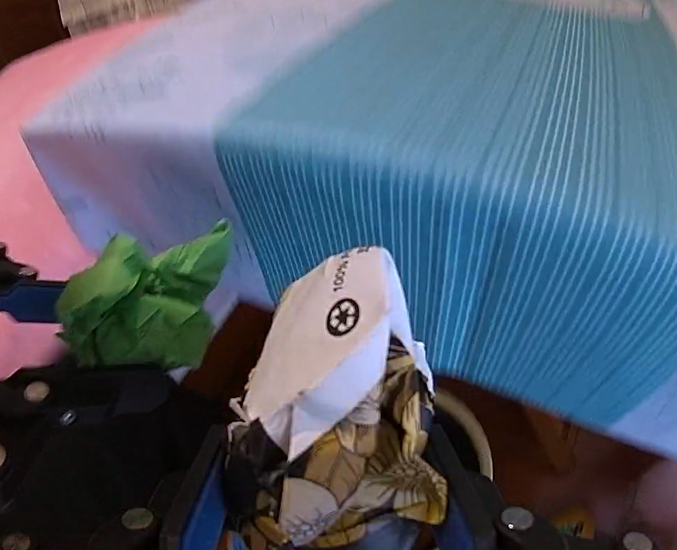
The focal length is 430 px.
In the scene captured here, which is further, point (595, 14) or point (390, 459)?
point (595, 14)

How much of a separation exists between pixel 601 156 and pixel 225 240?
14.4cm

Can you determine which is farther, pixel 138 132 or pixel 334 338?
pixel 138 132

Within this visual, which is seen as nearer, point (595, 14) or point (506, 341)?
point (506, 341)

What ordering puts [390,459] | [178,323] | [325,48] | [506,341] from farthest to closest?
[325,48] → [506,341] → [178,323] → [390,459]

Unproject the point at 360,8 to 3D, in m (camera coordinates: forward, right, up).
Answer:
(0.272, 0.017, 0.197)

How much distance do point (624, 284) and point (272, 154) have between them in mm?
151

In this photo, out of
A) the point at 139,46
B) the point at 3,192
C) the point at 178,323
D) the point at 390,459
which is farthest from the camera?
the point at 3,192

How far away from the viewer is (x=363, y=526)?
2.88 inches

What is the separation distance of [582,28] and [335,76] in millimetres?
187

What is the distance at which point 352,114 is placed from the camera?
0.174 m

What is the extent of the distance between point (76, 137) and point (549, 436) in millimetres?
664

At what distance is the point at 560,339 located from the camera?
17.3 centimetres

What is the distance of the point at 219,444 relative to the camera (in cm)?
9.3

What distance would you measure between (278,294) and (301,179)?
0.354ft

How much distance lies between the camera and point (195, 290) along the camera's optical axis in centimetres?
13.8

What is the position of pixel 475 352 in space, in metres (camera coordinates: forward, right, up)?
(0.218, 0.073, -0.040)

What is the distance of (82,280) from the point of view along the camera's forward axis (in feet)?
0.351

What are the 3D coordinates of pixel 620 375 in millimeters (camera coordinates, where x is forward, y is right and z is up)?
(166, 134, -43)

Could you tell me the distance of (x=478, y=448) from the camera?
0.465 metres

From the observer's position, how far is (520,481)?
0.636 meters

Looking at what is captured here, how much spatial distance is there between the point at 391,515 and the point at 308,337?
40 millimetres

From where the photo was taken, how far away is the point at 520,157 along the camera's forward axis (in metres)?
0.144
